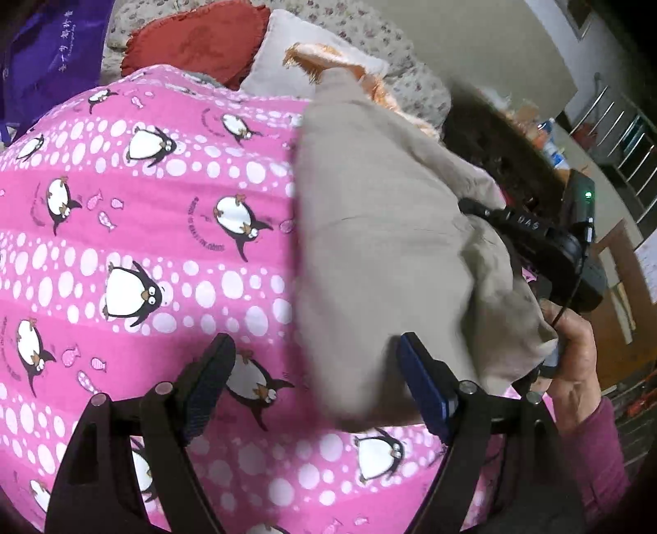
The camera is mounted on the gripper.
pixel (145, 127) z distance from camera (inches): 7.2
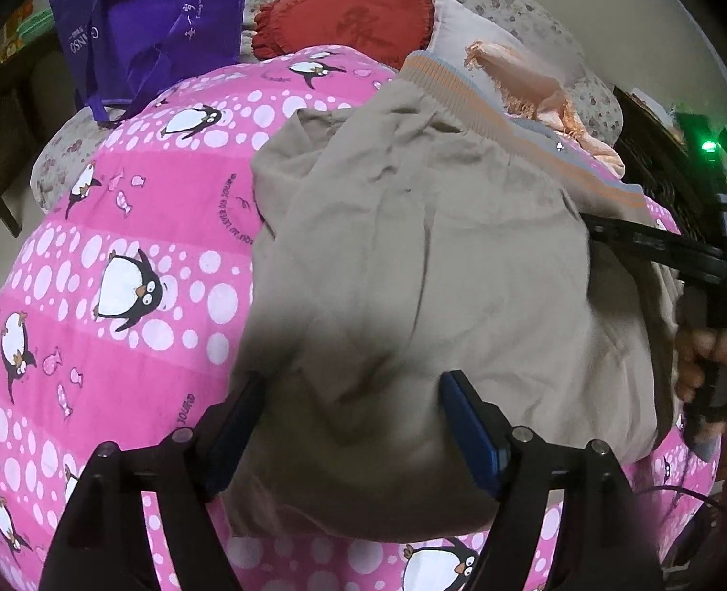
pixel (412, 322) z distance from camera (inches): 4.7
